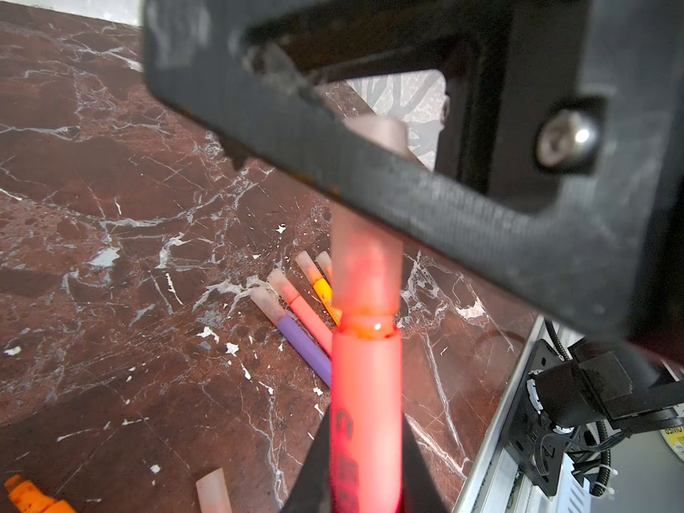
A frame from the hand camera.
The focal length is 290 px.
the capped pink pen located at (x=308, y=317) range from camera (cm) ... 28.3
distance from camera to the uncapped orange pen located at (x=33, y=497) (cm) ... 16.5
distance from camera to the loose cap located at (x=214, y=491) (cm) ... 18.9
the spot at (x=171, y=493)-the purple pen located at (x=302, y=346) closer to camera ... spot at (x=171, y=493)
viewer distance to the spot at (x=154, y=400) (cm) ... 21.4
depth to the spot at (x=523, y=349) (cm) ... 40.3
